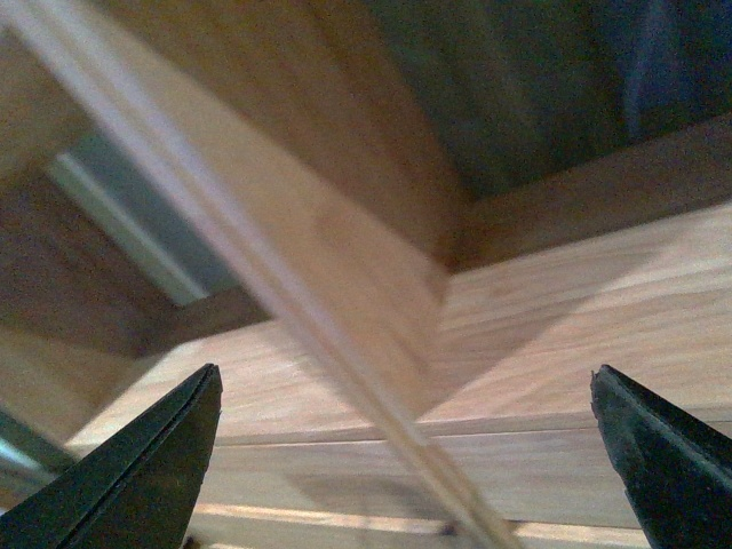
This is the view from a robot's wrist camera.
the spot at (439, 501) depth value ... 39 cm.
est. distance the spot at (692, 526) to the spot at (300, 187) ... 26 cm.
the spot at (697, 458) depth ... 7 cm.
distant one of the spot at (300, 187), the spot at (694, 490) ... The spot at (300, 187).
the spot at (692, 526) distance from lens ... 7 cm.
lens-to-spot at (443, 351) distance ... 37 cm.
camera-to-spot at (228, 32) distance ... 27 cm.
